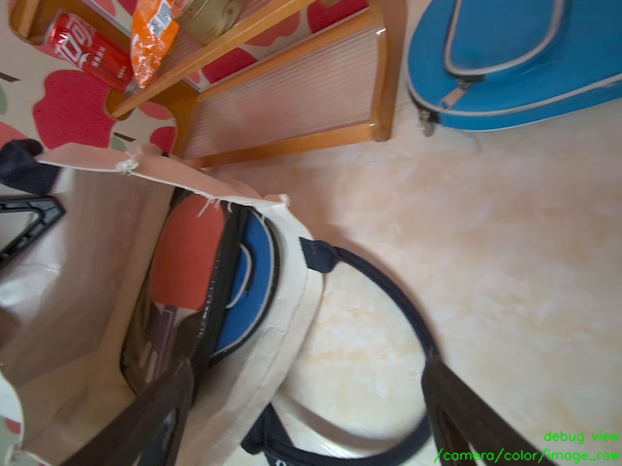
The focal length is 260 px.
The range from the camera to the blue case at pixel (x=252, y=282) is thirty-two centimetres.
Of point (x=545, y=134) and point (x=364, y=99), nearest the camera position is point (x=545, y=134).
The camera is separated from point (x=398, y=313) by twenty-six centimetres.
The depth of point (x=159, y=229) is forty-one centimetres.
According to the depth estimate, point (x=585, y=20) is twenty centimetres from the camera.
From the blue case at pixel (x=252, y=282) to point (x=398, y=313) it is seventeen centimetres.
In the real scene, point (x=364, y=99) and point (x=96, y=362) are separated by fifty centimetres, point to point.
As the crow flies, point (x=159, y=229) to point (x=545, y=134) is forty-nine centimetres.
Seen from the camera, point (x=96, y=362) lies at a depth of thirty-six centimetres.
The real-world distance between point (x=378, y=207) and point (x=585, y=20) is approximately twenty-one centimetres.
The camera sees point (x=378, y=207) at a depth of thirty centimetres.
